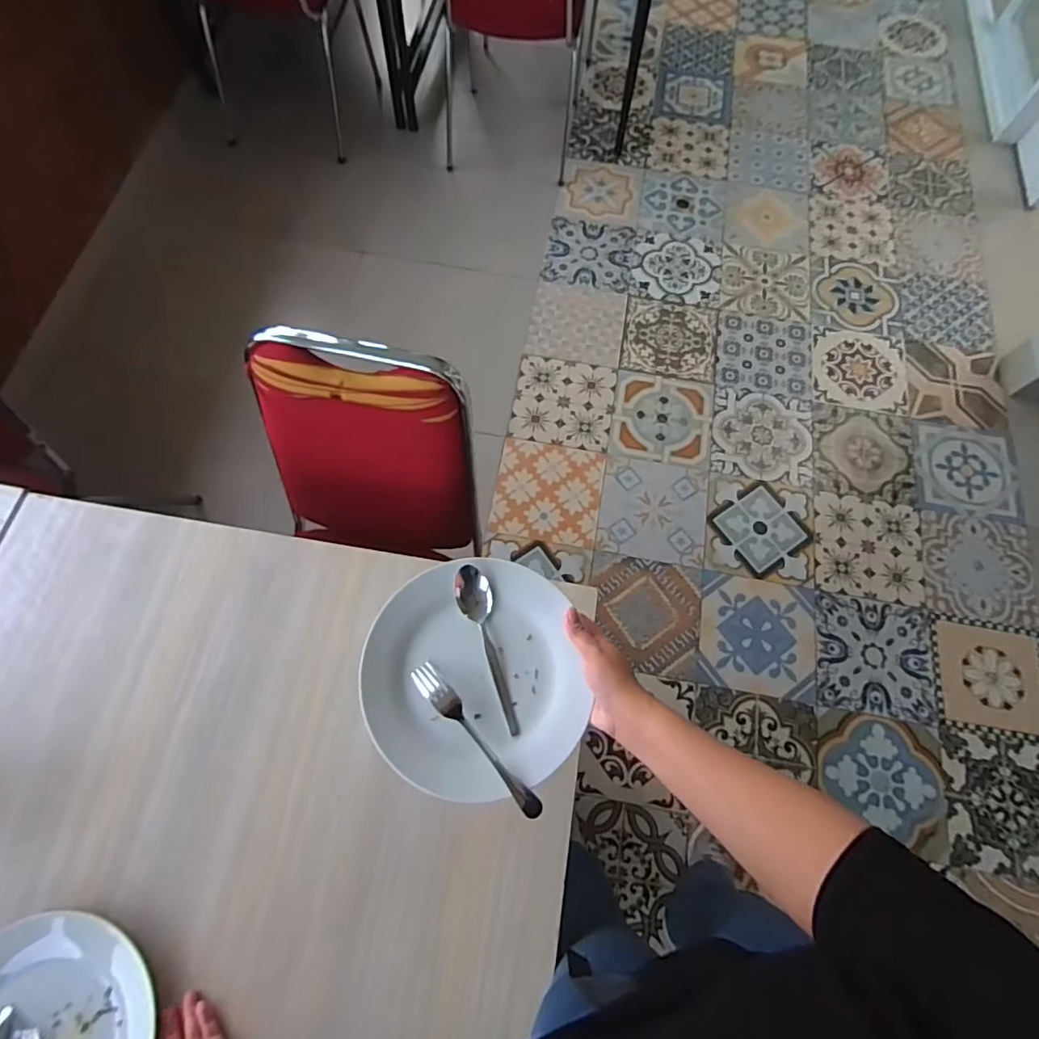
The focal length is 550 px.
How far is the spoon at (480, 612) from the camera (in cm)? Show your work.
Edges: (477, 568), (509, 733)
Actual size parallel to the image plane ≈ 17.1 cm
Apparent size = sqrt((509 - 477)^2 + (733 - 568)^2) = 168 px
Distance from the camera = focal length * actual size / apparent size = 550 * 17.1 / 168 = 56.0 cm
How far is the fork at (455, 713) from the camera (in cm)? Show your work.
Edges: (417, 668), (541, 814)
Actual size parallel to the image plane ≈ 18.3 cm
Apparent size = sqrt((541 - 417)^2 + (814 - 668)^2) = 192 px
Distance from the camera = focal length * actual size / apparent size = 550 * 18.3 / 192 = 52.4 cm
